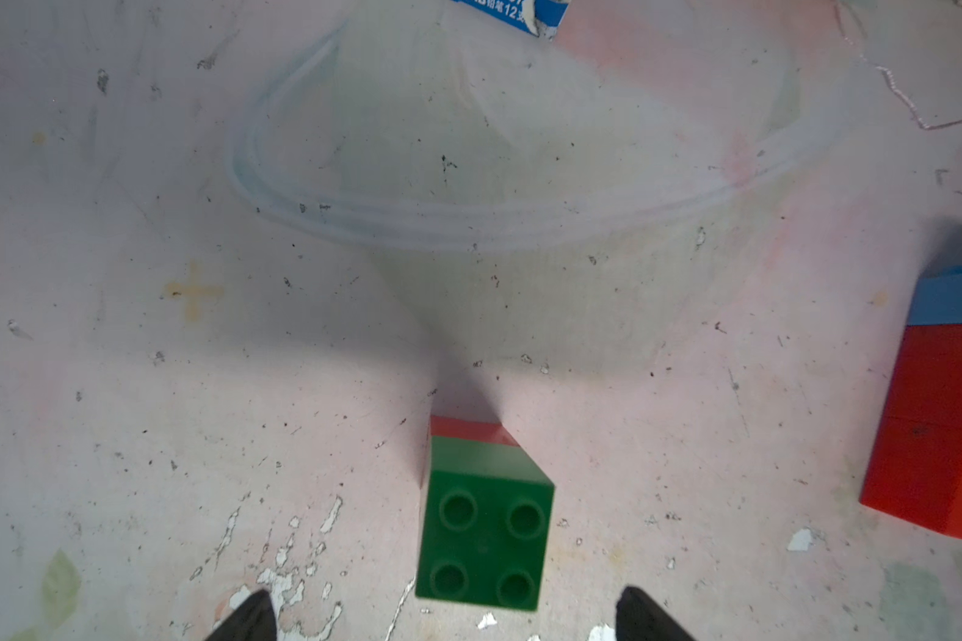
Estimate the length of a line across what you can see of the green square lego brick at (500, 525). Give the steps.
Physical span ≈ 3.0 cm
Edge pixels: (423, 516), (547, 531)
Span in the image = sqrt((547 - 423)^2 + (531 - 516)^2) = 125 px
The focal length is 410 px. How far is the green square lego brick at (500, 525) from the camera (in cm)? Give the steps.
Distance = focal length * physical span / span in the image = 410 * 3.0 / 125 = 9.8 cm
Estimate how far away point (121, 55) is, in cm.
16.8
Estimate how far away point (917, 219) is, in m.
0.179
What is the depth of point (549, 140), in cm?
17.3
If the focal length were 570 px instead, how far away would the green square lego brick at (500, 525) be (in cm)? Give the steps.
Distance = focal length * physical span / span in the image = 570 * 3.0 / 125 = 13.7 cm
